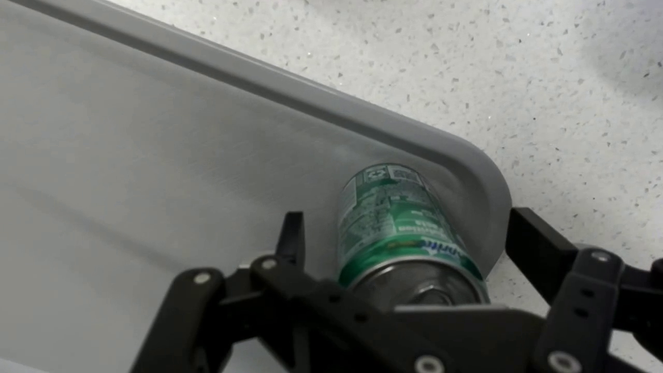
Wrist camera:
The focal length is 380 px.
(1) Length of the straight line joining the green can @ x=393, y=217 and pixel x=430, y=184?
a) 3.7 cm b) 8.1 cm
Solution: b) 8.1 cm
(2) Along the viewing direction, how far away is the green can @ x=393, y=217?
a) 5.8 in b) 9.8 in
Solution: a) 5.8 in
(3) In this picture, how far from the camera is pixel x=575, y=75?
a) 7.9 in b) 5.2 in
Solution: a) 7.9 in
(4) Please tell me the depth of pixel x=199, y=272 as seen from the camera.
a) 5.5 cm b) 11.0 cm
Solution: b) 11.0 cm
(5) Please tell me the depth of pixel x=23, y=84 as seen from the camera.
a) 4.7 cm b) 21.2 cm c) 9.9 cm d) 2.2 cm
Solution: b) 21.2 cm
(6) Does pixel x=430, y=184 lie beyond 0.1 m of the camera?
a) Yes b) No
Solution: a) Yes
